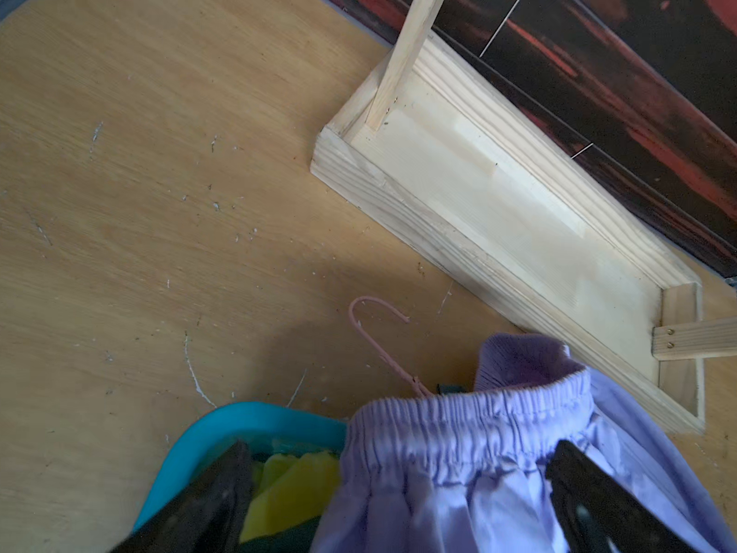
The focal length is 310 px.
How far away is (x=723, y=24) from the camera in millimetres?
299

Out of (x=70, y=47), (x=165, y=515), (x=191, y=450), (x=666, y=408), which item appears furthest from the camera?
(x=666, y=408)

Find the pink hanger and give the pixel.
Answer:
[389, 361]

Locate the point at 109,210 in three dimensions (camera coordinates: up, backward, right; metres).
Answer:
(0.048, -0.264, -0.202)

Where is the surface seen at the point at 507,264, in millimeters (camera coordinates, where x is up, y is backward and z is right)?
(14, -379, 178)

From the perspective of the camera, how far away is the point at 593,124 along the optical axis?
1.426ft

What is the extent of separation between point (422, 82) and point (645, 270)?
0.436 metres

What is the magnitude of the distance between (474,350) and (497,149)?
0.257 meters

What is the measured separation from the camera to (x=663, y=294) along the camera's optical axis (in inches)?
18.33

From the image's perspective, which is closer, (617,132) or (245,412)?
(245,412)

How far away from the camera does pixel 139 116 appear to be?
291mm

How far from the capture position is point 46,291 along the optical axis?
0.238 metres

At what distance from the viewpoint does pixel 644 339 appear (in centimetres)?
42.4

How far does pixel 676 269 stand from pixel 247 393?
1.980ft

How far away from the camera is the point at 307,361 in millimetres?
279

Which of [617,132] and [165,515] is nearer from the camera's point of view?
[165,515]

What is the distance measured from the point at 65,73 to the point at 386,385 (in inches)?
14.54

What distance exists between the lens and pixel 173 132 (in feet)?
0.973
